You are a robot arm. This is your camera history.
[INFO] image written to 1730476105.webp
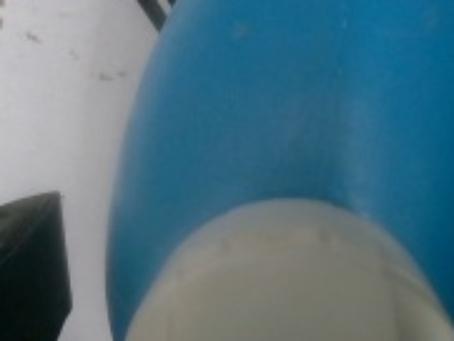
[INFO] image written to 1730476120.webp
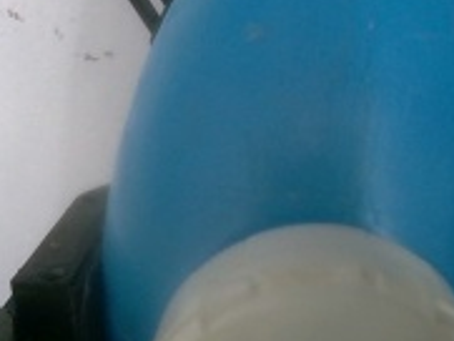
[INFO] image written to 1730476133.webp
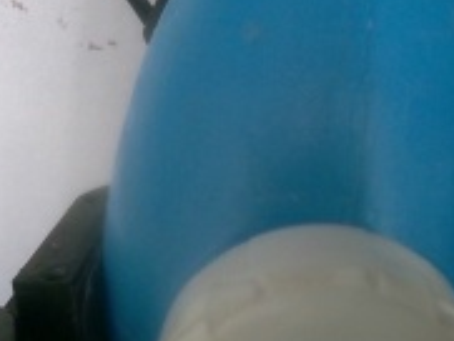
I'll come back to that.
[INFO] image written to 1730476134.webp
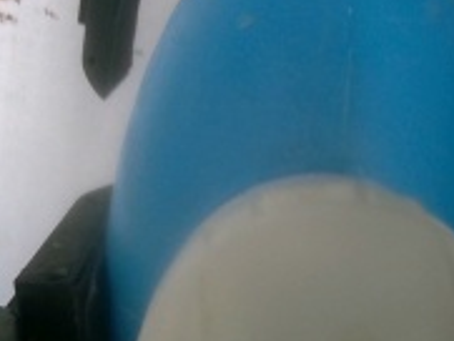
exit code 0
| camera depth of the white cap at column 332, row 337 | 2.1 inches |
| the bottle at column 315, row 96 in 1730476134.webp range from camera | 2.6 inches |
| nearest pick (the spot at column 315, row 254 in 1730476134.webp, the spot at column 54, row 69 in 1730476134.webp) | The spot at column 315, row 254 in 1730476134.webp |
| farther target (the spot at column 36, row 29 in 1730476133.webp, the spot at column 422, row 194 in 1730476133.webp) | The spot at column 36, row 29 in 1730476133.webp |
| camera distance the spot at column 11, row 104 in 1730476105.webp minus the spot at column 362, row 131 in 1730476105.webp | 9.0 inches |
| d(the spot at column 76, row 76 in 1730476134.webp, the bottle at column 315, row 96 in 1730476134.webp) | 10.4 inches |
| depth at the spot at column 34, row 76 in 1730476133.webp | 11.8 inches |
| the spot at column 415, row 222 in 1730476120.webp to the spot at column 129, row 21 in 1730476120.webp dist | 9.8 inches |
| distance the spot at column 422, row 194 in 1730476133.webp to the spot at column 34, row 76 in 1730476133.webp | 10.8 inches |
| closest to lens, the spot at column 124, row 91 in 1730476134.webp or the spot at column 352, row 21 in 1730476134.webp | The spot at column 352, row 21 in 1730476134.webp |
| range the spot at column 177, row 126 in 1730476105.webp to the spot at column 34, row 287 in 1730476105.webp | 1.4 inches |
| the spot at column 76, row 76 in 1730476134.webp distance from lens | 12.2 inches |
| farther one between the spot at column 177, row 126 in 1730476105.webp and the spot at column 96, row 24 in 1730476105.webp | The spot at column 96, row 24 in 1730476105.webp |
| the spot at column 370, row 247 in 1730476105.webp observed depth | 2.7 inches |
